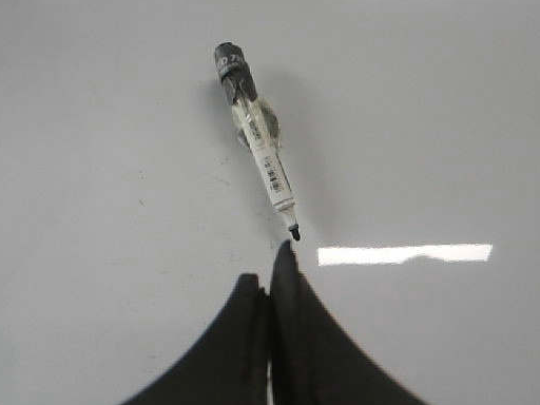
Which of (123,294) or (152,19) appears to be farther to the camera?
(152,19)

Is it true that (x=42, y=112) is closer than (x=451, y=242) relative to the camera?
No

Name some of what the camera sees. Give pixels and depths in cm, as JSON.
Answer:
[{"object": "marker", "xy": [257, 152], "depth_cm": 33.0}]

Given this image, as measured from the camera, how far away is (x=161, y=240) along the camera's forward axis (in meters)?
0.345

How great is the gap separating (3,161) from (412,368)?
0.990 ft

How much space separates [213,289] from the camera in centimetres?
33.8

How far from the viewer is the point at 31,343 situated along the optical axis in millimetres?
335

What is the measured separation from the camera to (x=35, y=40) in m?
0.375

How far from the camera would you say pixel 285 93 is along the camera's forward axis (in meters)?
0.360

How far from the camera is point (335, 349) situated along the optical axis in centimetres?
8.1

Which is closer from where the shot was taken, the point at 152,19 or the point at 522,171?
the point at 522,171

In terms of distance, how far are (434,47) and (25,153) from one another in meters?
0.291

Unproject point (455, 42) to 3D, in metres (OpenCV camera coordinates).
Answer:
(0.128, -0.111, 0.360)

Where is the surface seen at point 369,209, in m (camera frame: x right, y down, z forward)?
(0.066, 0.005, 0.343)

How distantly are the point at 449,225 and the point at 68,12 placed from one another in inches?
12.05

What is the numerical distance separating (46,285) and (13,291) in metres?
0.022

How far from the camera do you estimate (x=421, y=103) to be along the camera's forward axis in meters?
0.355

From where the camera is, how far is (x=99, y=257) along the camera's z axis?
34.5 centimetres
